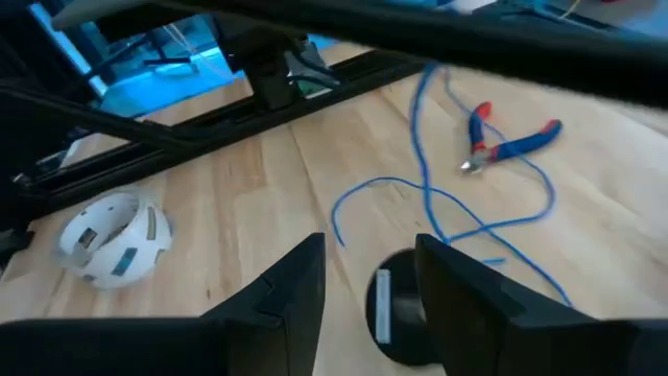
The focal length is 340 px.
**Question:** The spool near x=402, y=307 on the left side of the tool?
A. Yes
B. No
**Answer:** B.

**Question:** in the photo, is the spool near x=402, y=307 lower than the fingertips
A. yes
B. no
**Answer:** A.

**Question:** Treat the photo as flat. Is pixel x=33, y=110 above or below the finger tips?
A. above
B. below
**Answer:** A.

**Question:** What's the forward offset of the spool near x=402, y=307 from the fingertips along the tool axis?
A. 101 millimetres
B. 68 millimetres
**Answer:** A.

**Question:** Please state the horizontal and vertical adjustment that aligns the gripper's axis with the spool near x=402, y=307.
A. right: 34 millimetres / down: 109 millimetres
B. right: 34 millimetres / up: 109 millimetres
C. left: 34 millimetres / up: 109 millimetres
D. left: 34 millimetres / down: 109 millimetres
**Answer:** A.

